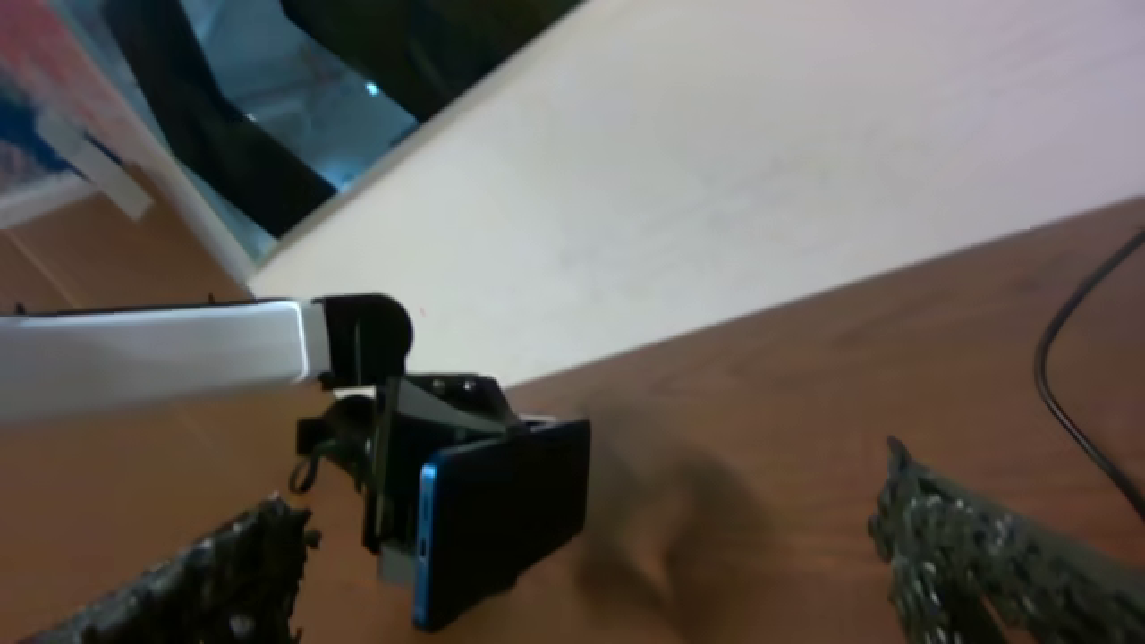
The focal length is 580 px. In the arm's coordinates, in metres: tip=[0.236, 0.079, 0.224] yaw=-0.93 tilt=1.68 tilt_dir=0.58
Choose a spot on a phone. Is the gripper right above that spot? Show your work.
Phone: at (503, 492)
Going straight down, the gripper lands: below the image
Gap right in the image ≈ -0.077 m
Gap up in the image ≈ 0.157 m
Image right, in the arm's axes = (cos(yaw), sin(yaw)) = (cos(-0.93), sin(-0.93)) = (0.598, -0.802)
Image up, in the arm's axes = (-sin(yaw), cos(yaw)) = (0.802, 0.598)
Move = gap right × image right + gap up × image up = -0.077 × (0.598, -0.802) + 0.157 × (0.802, 0.598) = (0.080, 0.156) m
New position = tip + move = (0.236, 0.079) + (0.080, 0.156) = (0.316, 0.235) m
Length of the move = √(0.080² + 0.156²) = 0.175 m
Lined up (within 0.02 m)? 0.175 ≥ 0.02, so no
